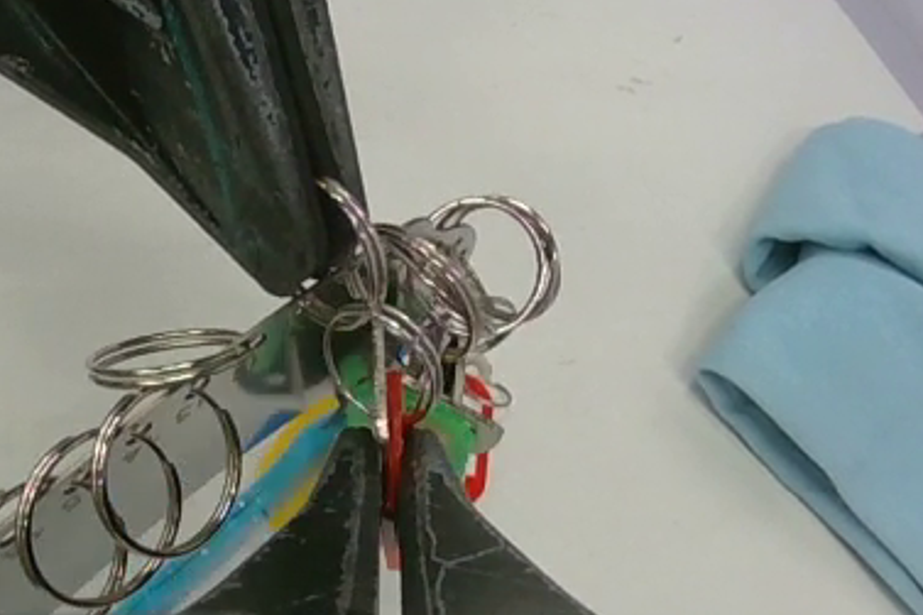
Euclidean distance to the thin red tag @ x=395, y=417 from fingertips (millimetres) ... 13
